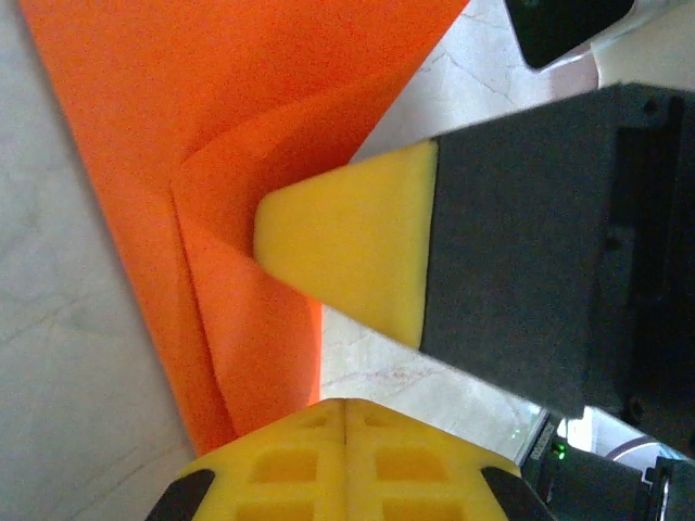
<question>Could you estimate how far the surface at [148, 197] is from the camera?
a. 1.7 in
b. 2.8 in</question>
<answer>b</answer>
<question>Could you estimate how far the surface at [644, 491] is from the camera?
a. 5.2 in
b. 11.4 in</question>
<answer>b</answer>
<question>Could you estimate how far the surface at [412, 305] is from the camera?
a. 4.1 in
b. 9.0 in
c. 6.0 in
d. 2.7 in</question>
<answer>d</answer>
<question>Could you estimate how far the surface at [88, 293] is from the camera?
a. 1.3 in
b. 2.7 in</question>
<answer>b</answer>
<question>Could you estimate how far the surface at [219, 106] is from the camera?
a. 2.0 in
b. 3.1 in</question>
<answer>b</answer>
